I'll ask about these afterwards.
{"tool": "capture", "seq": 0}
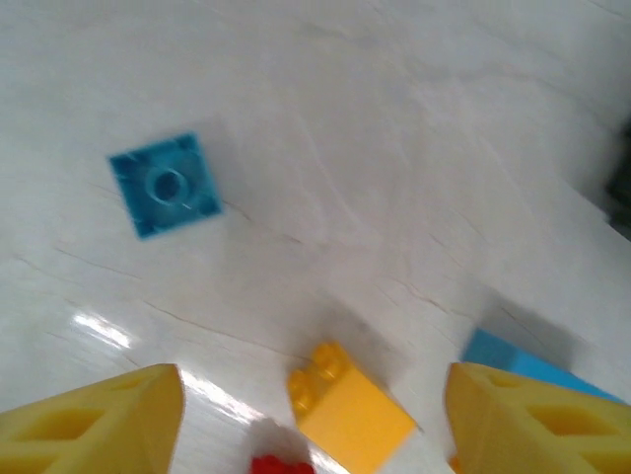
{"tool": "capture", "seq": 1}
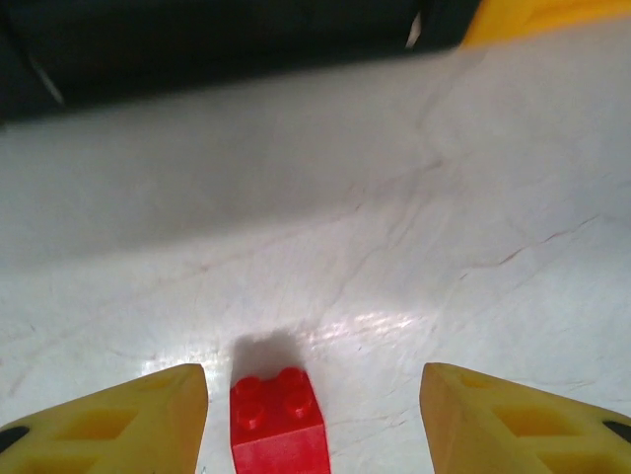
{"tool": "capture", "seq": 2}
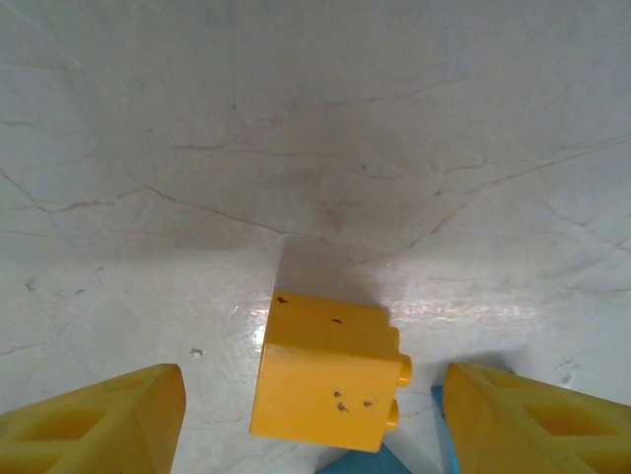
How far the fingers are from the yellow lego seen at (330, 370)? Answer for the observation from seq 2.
Approx. 1.2 cm
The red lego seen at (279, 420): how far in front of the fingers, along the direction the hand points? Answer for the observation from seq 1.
Approx. 2.2 cm
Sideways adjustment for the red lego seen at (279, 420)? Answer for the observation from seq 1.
Left 1.1 cm
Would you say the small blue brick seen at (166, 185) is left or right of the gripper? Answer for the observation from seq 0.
Left
